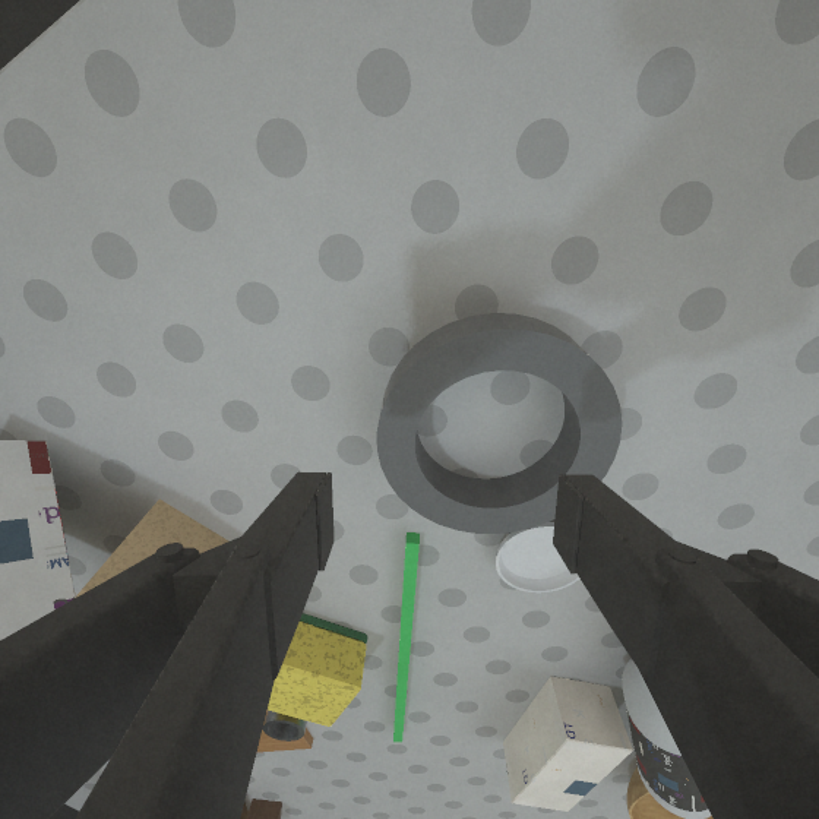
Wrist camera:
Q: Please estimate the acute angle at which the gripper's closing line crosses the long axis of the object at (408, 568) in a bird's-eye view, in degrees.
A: 87°
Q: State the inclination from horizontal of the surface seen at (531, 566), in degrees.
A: 0°
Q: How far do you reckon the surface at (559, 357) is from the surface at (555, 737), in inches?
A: 11.4 inches
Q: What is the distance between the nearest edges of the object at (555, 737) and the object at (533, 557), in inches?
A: 4.3 inches
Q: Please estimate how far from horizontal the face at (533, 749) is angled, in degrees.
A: 90°
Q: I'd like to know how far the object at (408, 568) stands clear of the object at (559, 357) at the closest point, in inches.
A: 1.3 inches
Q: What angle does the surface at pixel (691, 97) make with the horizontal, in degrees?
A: 0°
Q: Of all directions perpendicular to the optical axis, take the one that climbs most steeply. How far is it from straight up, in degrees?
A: 61°
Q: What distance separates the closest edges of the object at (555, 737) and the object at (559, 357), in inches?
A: 7.2 inches
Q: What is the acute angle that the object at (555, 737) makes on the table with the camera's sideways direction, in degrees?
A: 77°
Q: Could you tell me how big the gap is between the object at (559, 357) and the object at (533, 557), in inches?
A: 0.6 inches
